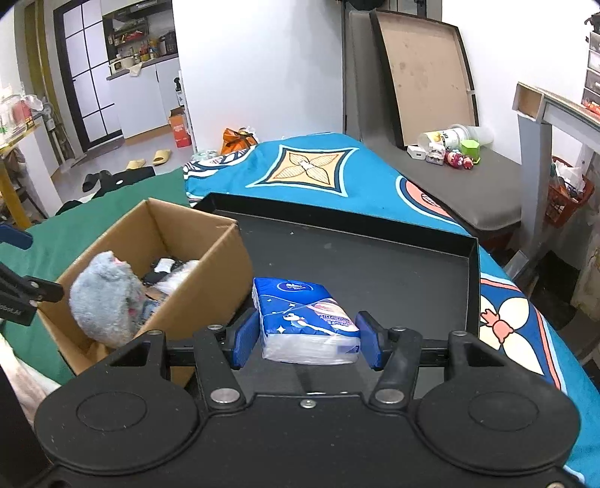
Input: Measured from the camera, is the blue patterned blanket at (318, 175) farther than the large flat board at (424, 75)? (Y/N)
Output: N
Input: Measured from the camera, is the orange carton at (180, 130) farther than the orange bag at (237, 139)? (Y/N)
Output: Y
Input: Measured from the camera, is the surface at (364, 205) farther than the surface at (335, 37)? (Y/N)
Output: N
Input: Measured from the camera, is the surface at (136, 85) farther than the surface at (464, 59)? (Y/N)
Output: Y
Input: Measured from the camera, is the surface at (213, 294) farther than the surface at (293, 302)? (Y/N)
Output: Y
